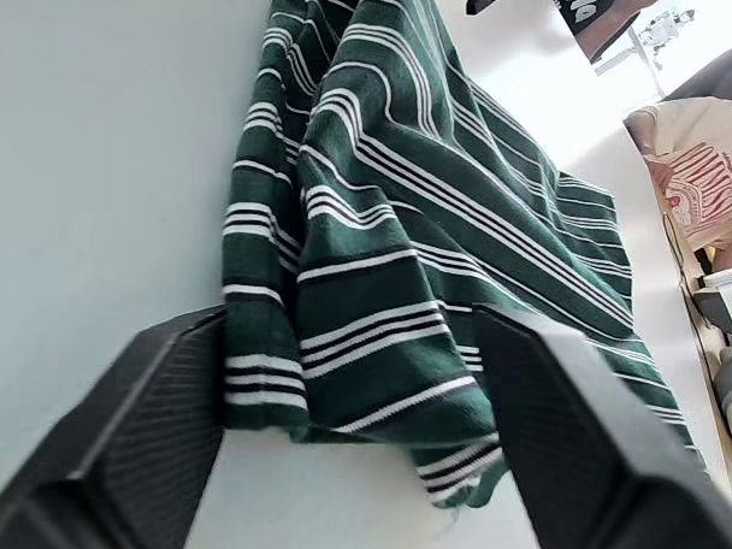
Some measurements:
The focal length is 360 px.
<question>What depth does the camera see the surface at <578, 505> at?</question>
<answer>Relative to the camera, the surface at <578, 505> sits at a depth of 5.8 centimeters.</answer>
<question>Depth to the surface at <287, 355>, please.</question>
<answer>The camera's distance to the surface at <287, 355> comes out to 8.7 centimeters.</answer>
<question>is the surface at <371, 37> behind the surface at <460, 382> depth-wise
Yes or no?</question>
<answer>Yes.</answer>
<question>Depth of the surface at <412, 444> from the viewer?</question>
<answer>The surface at <412, 444> has a depth from the camera of 9.9 centimeters.</answer>
